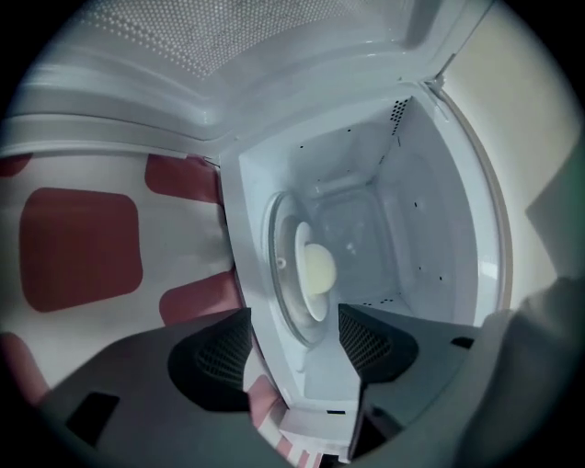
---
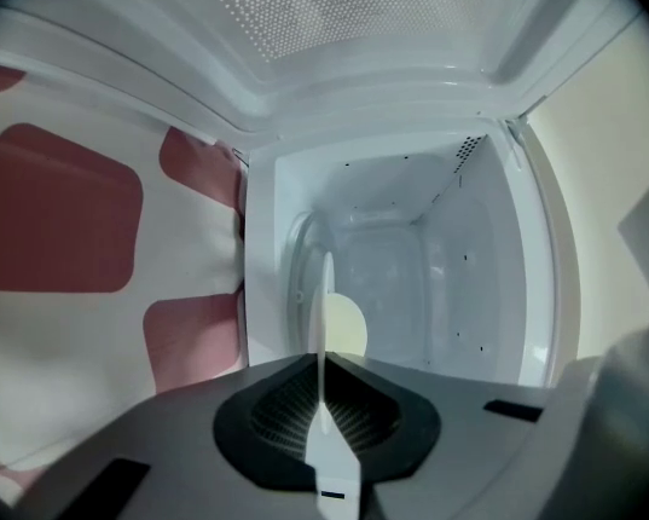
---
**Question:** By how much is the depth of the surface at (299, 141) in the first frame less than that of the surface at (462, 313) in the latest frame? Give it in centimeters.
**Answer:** 8.5

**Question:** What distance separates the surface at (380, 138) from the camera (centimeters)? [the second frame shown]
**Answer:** 12.6

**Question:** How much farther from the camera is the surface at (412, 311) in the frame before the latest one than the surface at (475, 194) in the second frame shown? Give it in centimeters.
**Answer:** 5.9

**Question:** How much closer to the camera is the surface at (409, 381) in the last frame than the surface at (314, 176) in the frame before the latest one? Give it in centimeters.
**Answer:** 18.9

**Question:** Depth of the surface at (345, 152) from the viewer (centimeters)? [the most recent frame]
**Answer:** 14.2

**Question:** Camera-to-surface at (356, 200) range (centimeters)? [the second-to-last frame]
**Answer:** 31.8

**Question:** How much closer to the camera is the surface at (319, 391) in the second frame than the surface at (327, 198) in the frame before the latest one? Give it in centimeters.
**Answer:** 23.6

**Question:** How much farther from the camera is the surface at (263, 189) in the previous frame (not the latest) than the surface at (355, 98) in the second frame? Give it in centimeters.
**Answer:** 6.1

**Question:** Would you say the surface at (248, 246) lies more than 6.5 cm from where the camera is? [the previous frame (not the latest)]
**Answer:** yes

